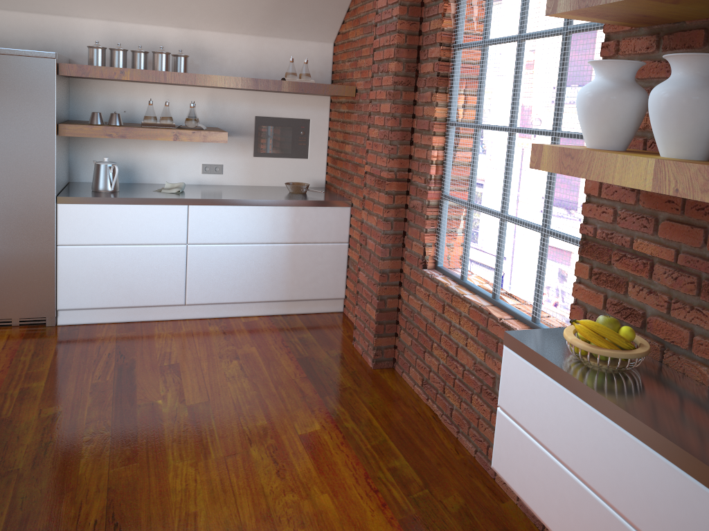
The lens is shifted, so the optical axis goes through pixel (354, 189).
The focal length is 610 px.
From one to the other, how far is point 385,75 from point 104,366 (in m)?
2.33

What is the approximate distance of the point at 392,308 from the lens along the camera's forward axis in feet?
12.0

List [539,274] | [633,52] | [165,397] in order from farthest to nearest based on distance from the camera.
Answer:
[165,397] > [539,274] > [633,52]

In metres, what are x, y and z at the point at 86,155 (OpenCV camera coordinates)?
(-2.01, -0.25, 4.56)

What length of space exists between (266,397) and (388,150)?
151 centimetres

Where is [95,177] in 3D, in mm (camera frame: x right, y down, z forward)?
(-1774, -80, 4168)

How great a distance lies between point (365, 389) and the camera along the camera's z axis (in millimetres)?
3394

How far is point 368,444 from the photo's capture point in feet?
9.31

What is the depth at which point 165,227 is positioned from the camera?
413cm

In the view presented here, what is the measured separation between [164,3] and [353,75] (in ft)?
4.78

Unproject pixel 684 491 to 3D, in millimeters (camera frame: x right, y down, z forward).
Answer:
(709, 651, 1309)

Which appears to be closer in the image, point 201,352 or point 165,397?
point 165,397

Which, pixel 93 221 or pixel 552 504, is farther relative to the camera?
pixel 93 221

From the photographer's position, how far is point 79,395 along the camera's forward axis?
3115mm

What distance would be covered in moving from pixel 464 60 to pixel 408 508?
7.11 feet

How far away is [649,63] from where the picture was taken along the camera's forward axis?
6.10 ft

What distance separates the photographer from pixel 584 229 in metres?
2.12

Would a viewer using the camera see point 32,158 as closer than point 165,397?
No

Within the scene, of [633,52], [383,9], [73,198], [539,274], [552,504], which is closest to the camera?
[552,504]

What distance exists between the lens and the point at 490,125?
9.43 feet

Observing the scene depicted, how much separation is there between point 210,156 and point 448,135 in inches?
90.2

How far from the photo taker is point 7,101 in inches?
146

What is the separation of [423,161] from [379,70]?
2.18ft
